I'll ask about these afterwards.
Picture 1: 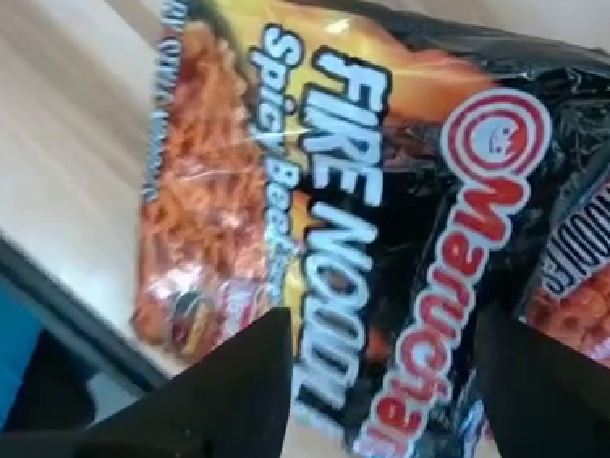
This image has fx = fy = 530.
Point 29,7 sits 0.175 m from the camera.
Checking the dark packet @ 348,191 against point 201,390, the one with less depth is point 201,390.
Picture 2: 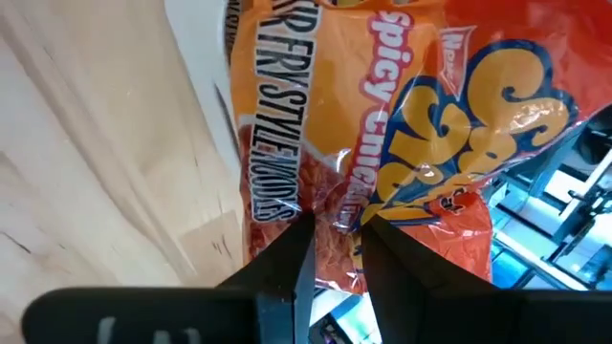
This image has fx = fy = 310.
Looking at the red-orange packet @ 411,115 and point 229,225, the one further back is point 229,225.
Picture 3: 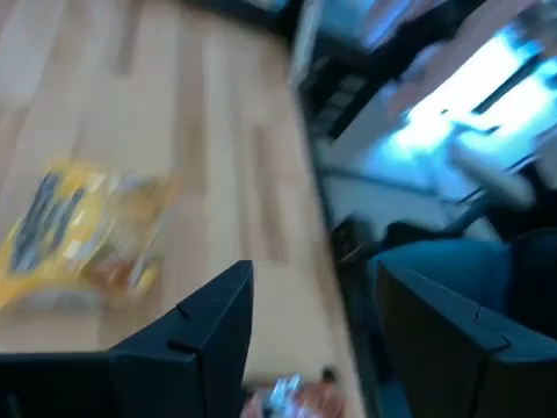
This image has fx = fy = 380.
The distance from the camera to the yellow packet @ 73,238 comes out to 0.271 m.
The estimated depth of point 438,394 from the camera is 0.073 m.
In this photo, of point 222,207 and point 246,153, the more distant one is point 246,153.
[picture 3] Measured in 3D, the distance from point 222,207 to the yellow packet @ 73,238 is 0.160 m.
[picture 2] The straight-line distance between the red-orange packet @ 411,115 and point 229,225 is 0.180 m.
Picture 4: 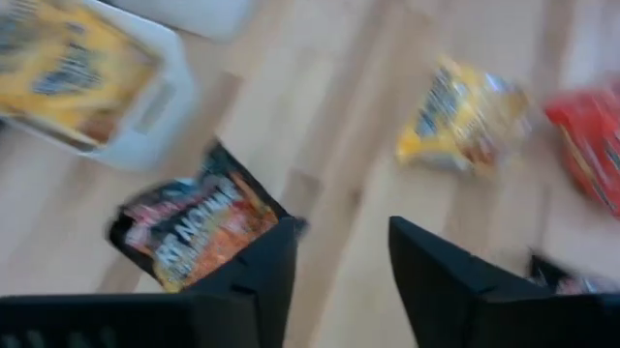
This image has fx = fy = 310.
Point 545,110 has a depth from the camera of 0.326 m.
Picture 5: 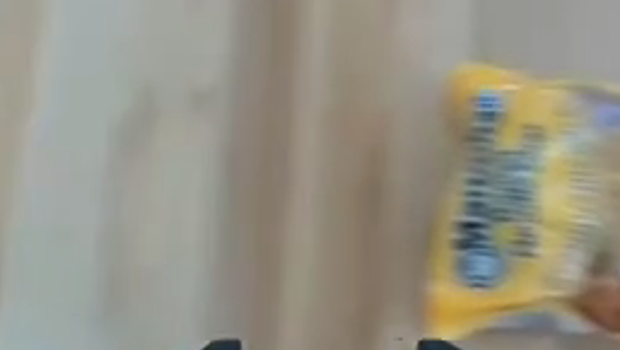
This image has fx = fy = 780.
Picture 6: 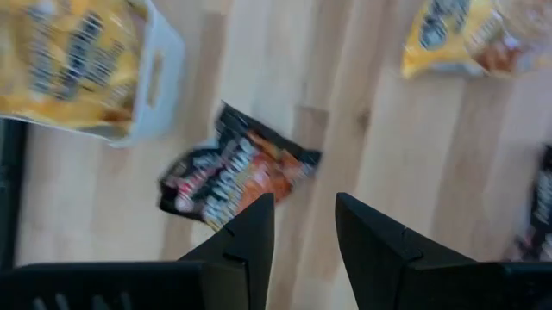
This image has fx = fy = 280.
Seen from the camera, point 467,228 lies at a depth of 0.300 m.
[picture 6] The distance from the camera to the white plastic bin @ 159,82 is 0.269 m.
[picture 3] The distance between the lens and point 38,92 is 0.373 m.
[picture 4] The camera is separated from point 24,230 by 0.313 m.
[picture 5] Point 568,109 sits 0.386 m from the camera.
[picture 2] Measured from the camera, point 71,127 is 0.135 m away.
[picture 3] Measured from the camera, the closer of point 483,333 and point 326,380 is point 483,333.
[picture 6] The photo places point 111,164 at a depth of 0.334 m.
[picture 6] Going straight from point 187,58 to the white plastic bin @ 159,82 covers 0.061 m.
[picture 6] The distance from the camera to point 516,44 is 0.238 m.
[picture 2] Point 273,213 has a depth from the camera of 0.098 m.
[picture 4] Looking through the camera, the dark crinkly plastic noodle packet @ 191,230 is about 0.261 m away.
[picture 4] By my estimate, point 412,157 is 0.326 m from the camera.
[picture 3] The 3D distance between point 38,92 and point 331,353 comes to 0.389 m.
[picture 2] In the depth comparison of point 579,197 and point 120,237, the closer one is point 120,237.
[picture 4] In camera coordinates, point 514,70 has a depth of 0.377 m.
